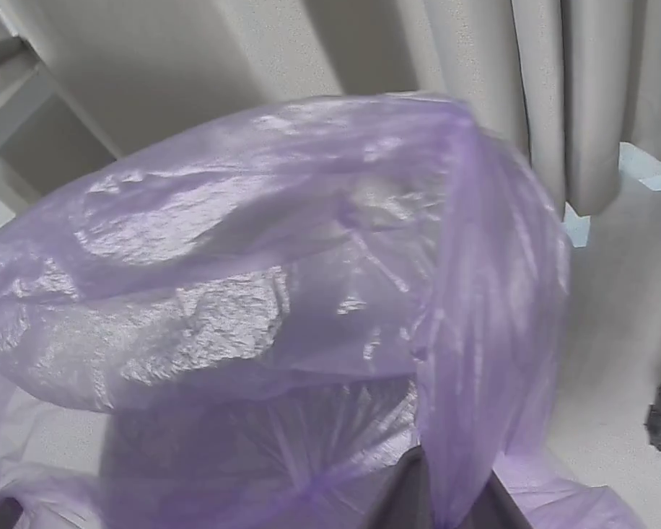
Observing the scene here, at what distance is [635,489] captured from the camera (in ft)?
0.73

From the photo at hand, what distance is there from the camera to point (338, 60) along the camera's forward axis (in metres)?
0.28

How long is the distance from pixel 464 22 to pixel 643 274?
0.33m

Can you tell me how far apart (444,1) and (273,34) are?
5.59 inches

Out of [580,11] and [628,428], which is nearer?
[580,11]

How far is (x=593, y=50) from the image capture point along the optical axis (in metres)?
0.22

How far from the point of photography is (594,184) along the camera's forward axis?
32.9cm

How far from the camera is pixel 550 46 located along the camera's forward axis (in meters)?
0.22

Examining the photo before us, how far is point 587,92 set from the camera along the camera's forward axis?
25.0 centimetres

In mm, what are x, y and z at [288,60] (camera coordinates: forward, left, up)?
(308, 44, 175)

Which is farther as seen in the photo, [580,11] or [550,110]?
[550,110]

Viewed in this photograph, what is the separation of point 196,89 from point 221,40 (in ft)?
0.18

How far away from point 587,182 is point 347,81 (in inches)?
10.53

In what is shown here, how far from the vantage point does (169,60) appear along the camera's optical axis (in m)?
0.34

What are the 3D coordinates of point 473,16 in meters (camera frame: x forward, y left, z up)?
(0.232, -0.096, 0.187)

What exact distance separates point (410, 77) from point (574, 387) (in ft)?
1.16

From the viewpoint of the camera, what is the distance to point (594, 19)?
0.20 meters

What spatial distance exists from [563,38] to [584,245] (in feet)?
0.82

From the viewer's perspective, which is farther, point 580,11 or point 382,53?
point 382,53

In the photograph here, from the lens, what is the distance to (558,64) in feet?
0.76

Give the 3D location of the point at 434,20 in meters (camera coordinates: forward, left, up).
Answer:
(0.257, -0.073, 0.196)
